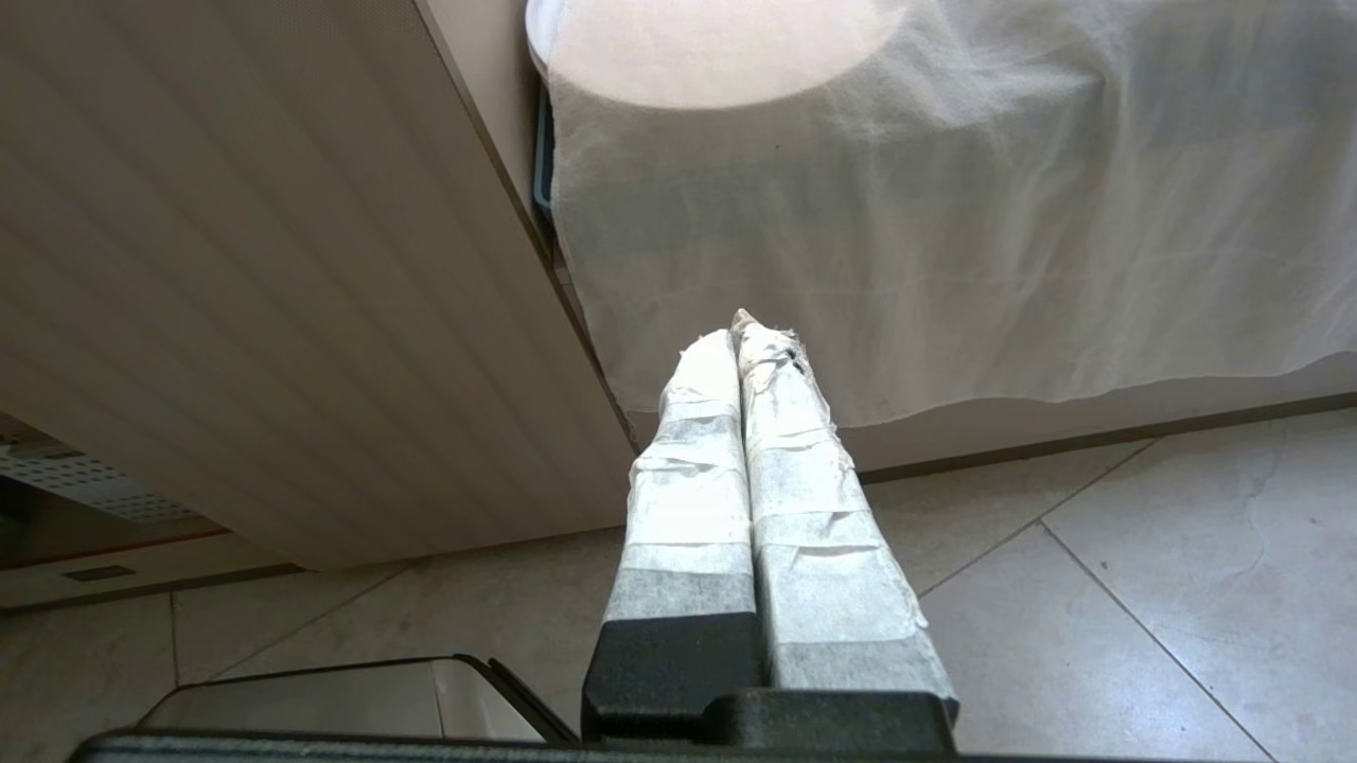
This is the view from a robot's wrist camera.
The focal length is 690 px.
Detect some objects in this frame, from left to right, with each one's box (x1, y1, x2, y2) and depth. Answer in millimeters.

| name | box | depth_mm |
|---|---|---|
| beige wooden cabinet | [0, 0, 633, 569] | 394 |
| white plastic basket | [0, 445, 195, 525] | 709 |

